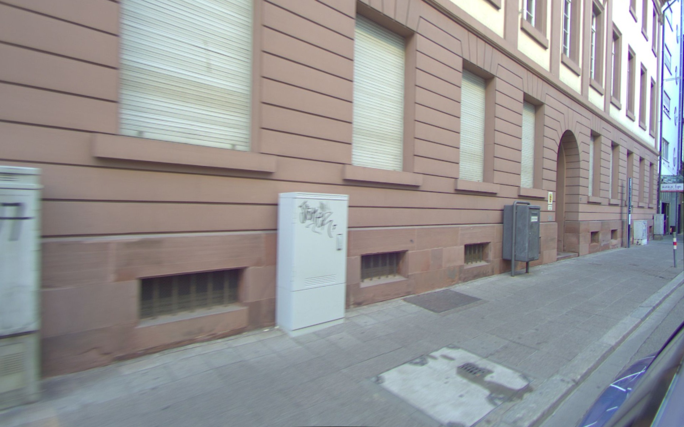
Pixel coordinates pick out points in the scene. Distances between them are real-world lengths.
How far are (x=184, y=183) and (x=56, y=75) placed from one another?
1212 millimetres

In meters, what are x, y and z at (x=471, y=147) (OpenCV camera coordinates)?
(2.72, -1.20, 7.18)

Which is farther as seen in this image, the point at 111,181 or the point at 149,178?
the point at 149,178

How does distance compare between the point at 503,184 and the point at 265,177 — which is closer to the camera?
the point at 265,177

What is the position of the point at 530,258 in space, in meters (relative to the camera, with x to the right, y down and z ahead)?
(4.07, 0.99, 7.46)

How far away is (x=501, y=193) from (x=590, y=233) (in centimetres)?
633

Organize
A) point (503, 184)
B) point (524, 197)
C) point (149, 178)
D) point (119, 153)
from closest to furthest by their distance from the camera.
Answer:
point (119, 153), point (149, 178), point (503, 184), point (524, 197)

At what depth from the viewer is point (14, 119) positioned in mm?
2576

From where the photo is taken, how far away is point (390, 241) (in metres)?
5.20

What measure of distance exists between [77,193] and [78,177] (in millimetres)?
126

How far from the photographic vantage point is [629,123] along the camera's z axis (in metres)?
15.1

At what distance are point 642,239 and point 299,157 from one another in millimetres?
18544

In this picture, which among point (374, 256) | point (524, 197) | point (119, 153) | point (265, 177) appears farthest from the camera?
point (524, 197)

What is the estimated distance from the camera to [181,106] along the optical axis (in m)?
3.55

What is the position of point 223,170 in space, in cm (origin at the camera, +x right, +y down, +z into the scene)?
(-116, -38, 360)

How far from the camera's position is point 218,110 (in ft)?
12.4

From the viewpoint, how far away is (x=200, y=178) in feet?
11.3

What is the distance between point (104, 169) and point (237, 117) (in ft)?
4.78

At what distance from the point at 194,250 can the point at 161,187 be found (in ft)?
2.08

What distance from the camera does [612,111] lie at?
42.9 ft

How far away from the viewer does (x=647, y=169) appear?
1786cm

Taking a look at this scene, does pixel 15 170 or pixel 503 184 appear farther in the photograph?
pixel 503 184

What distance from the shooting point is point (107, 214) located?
296 cm
